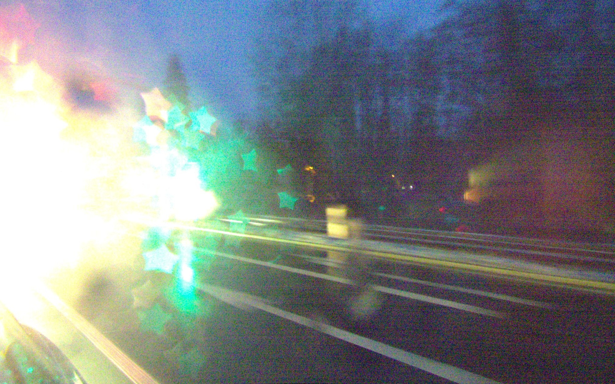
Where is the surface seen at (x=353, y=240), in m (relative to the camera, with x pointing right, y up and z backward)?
(1.49, -1.41, -9.32)

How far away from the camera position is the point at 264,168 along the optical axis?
29.3m

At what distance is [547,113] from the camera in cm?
1897

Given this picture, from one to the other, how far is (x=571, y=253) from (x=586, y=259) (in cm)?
42

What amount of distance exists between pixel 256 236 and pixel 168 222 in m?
6.74

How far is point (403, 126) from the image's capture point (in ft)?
177

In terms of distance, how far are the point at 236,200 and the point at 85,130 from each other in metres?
67.4

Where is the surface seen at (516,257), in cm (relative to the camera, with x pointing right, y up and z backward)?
(544, -165, -814)

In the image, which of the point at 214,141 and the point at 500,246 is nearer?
the point at 500,246

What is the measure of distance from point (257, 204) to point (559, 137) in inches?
924

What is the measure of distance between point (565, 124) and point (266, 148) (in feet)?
66.0

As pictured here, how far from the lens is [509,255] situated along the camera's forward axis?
27.6 feet

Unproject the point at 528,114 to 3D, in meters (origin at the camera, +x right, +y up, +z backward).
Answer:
(13.68, 4.50, -19.35)

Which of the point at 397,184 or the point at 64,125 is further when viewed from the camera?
the point at 64,125

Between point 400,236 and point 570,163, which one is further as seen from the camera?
point 570,163

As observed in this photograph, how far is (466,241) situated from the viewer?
1045cm

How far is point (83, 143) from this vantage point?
77246 mm

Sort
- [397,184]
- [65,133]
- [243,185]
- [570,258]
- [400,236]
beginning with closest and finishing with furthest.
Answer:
[570,258]
[400,236]
[243,185]
[397,184]
[65,133]

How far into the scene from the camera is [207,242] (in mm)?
15049

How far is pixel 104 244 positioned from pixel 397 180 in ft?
143

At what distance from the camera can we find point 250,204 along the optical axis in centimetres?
3154

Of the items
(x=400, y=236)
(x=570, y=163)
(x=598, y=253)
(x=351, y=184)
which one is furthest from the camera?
(x=351, y=184)

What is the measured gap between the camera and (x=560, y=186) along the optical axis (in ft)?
60.7
